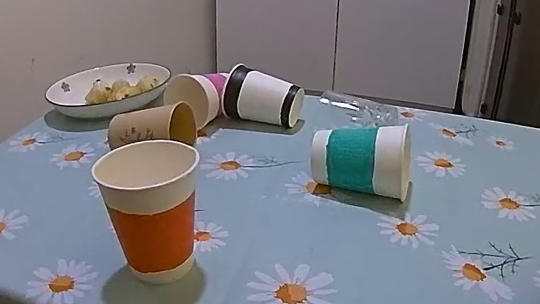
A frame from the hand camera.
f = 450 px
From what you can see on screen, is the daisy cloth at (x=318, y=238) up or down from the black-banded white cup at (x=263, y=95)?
down
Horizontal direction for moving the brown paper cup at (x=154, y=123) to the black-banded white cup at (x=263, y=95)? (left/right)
right
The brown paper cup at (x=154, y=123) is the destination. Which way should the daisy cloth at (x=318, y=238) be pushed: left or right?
left
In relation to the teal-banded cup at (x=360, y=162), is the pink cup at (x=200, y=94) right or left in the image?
left
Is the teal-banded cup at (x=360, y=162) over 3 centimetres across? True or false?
True
